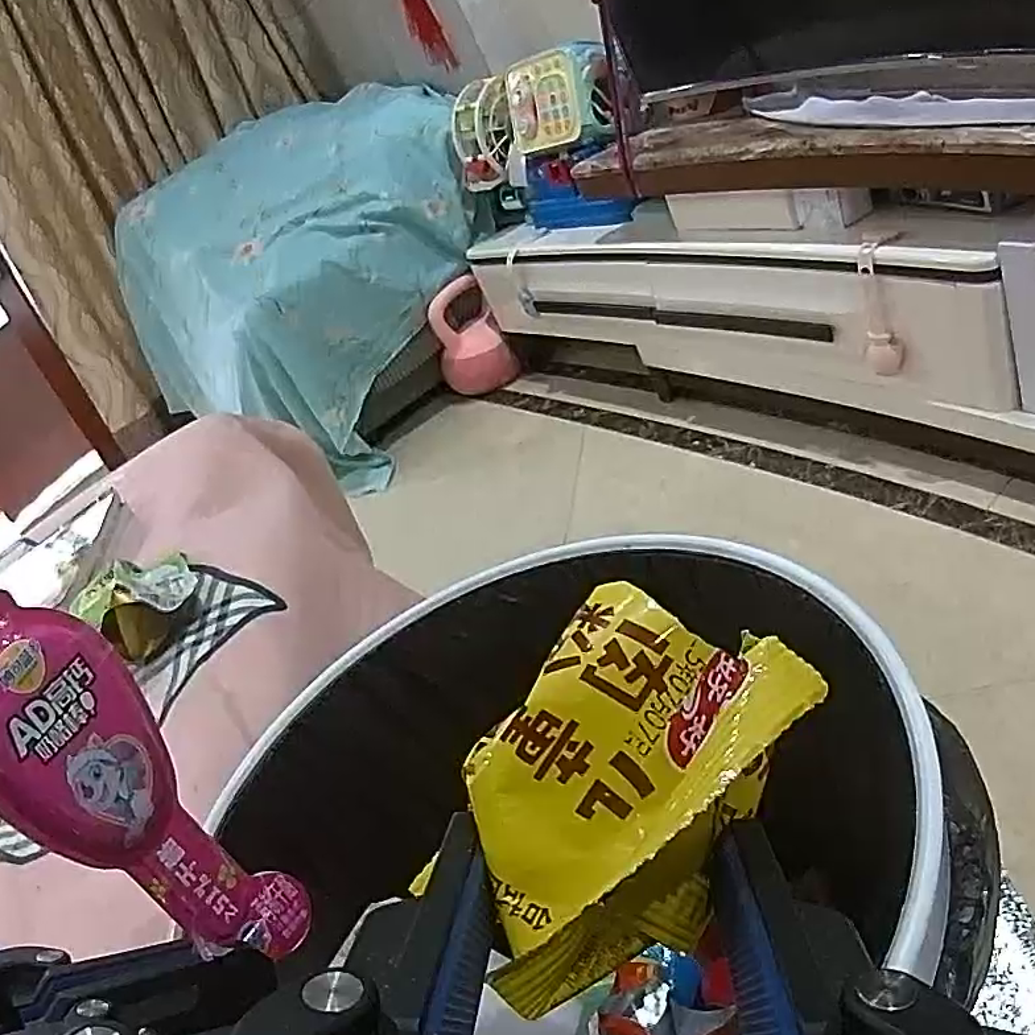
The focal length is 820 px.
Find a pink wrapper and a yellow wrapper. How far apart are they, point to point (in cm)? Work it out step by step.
Pink wrapper: pixel (56, 737), depth ≈ 13.0 cm
Yellow wrapper: pixel (643, 732), depth ≈ 10.8 cm
Difference across the image ≈ 11.0 cm
Depth difference = 13.0 - 10.8 = 2.2 cm
Distance = √(difference across the image² + depth difference²) = √(11.0² + 2.2²) = 11.2 cm
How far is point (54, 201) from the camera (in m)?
1.735
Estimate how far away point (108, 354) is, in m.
2.034
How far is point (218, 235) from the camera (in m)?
1.600
